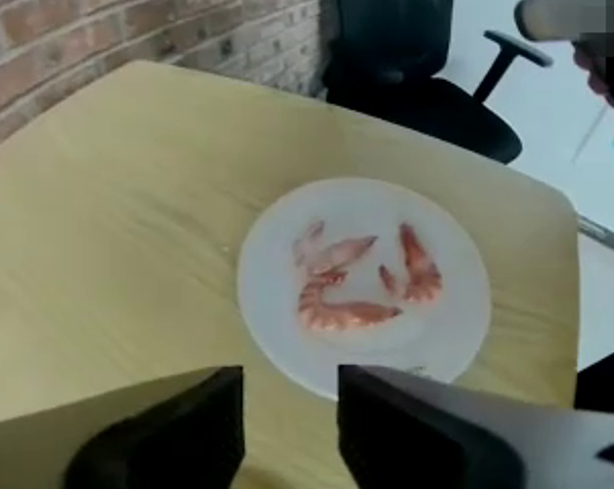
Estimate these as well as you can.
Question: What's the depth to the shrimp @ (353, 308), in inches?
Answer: 7.1 in

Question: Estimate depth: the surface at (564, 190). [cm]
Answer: 114.4 cm

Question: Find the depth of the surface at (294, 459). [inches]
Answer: 5.4 in

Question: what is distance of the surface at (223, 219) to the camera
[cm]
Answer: 21.8 cm

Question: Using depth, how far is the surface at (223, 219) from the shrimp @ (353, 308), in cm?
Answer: 11.2 cm

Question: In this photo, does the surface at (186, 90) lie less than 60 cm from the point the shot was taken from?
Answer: yes

